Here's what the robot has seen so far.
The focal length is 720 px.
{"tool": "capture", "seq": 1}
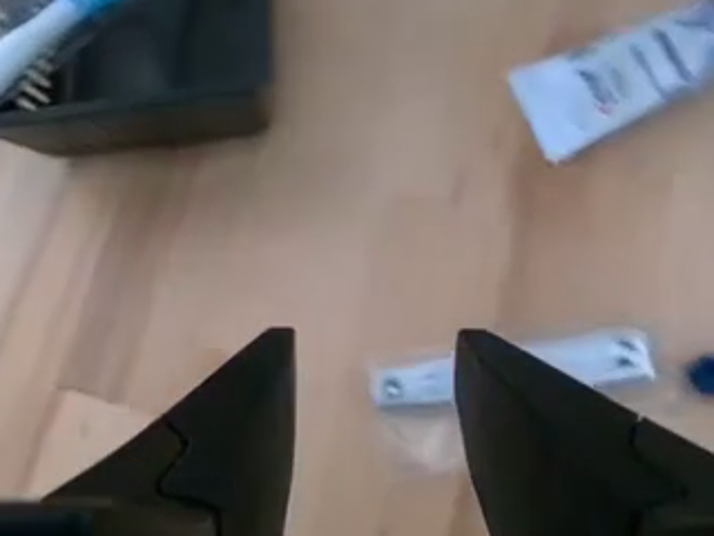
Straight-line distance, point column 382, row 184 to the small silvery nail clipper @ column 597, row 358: 8.9 cm.
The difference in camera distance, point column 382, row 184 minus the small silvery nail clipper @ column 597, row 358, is 4.0 cm.
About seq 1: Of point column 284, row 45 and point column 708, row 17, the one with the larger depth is point column 284, row 45.
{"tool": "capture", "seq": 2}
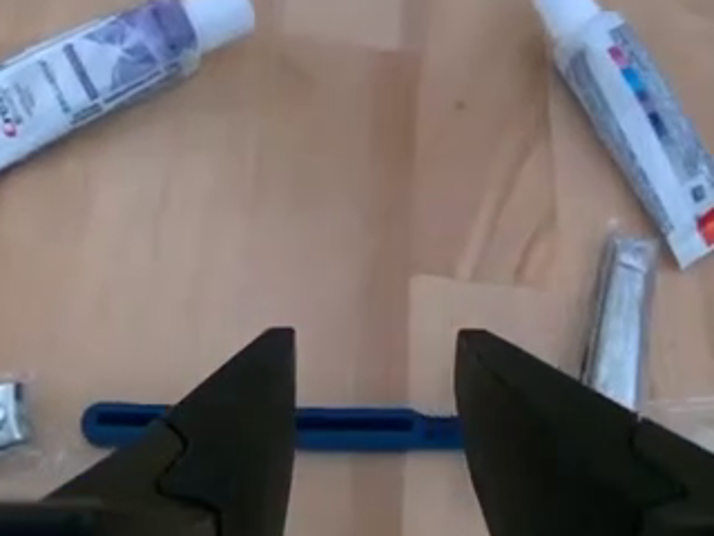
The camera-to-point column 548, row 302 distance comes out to 21.8 cm.
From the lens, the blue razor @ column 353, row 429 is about 19.0 cm away.
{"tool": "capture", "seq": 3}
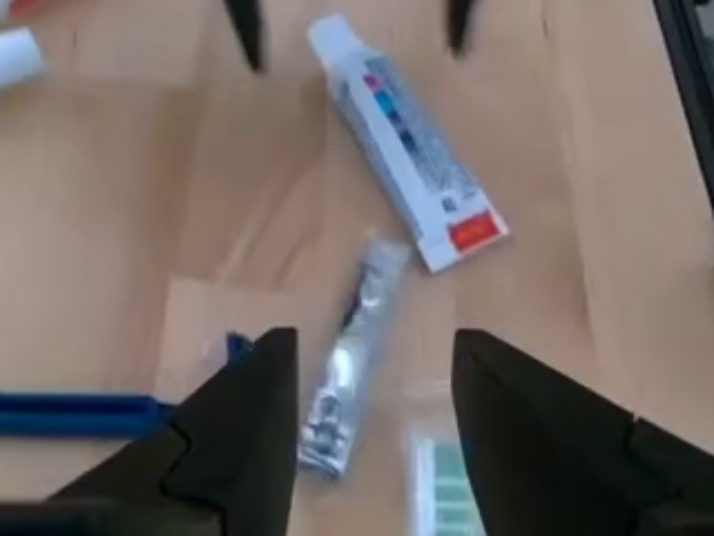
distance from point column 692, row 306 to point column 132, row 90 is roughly 21.2 cm
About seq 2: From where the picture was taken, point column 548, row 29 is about 24.4 cm away.
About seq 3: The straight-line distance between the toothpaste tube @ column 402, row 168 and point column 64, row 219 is 11.2 cm.
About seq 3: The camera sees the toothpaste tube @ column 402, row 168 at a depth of 24.4 cm.
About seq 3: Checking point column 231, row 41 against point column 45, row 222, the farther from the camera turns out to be point column 231, row 41.
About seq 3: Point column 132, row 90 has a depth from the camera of 25.7 cm.
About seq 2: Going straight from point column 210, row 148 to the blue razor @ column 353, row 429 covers 9.3 cm.
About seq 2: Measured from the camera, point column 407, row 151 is 22.7 cm away.
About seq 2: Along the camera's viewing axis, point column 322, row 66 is 23.3 cm out.
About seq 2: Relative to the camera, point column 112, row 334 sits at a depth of 19.2 cm.
